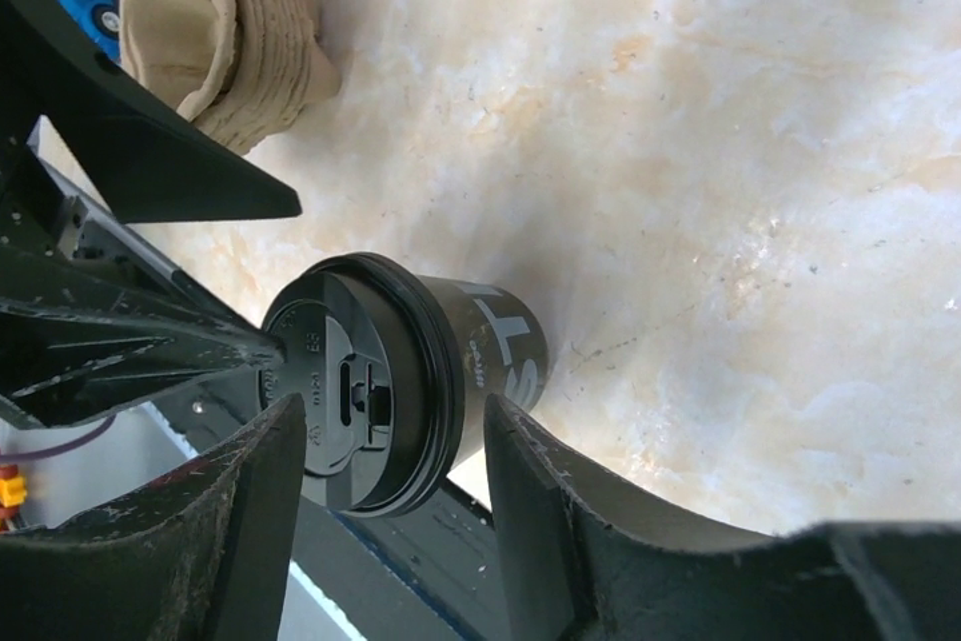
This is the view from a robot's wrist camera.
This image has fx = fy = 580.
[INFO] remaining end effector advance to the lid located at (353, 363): 2.6 cm
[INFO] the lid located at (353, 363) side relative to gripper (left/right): left
